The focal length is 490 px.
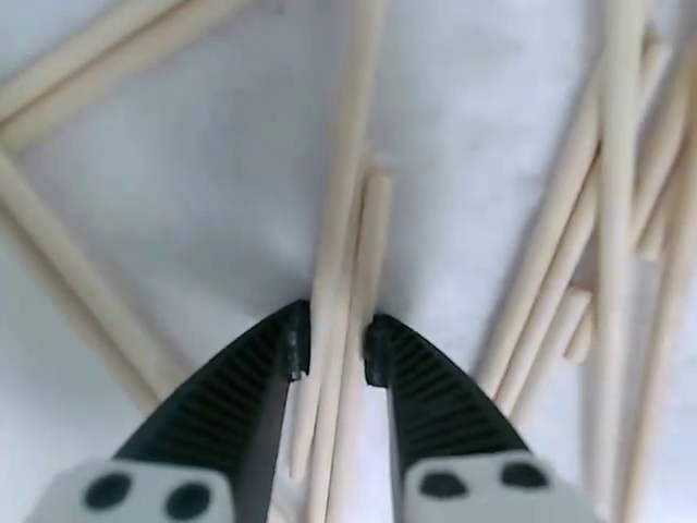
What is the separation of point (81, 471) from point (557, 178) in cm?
11.2

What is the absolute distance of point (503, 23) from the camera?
0.344 ft

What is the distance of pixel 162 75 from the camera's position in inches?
4.29

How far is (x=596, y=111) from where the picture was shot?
0.11 m

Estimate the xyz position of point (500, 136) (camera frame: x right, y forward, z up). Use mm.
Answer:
(36, 114, 27)

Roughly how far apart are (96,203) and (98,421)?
0.222 ft

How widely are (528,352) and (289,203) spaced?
0.251ft

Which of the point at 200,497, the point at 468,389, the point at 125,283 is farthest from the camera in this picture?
the point at 125,283

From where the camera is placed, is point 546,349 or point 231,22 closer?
point 231,22

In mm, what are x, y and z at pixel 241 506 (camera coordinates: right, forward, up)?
(-16, 81, -41)

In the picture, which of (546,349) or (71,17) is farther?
(546,349)

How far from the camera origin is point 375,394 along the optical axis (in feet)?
0.48

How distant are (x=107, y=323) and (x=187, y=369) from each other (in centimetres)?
2.5

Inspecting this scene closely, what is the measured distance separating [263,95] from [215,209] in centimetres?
3.0

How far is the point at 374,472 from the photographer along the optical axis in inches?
6.22

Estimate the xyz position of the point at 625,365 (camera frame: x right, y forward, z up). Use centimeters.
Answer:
(7.9, 13.9, -3.1)

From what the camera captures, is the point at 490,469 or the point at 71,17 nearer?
the point at 490,469

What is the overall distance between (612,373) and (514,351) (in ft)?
0.09

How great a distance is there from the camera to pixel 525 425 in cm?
14.8

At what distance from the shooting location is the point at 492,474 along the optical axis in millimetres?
78

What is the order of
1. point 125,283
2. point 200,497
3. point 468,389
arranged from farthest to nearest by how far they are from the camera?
point 125,283
point 468,389
point 200,497

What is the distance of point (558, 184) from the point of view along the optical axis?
11.7 centimetres

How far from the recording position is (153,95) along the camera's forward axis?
11.1cm
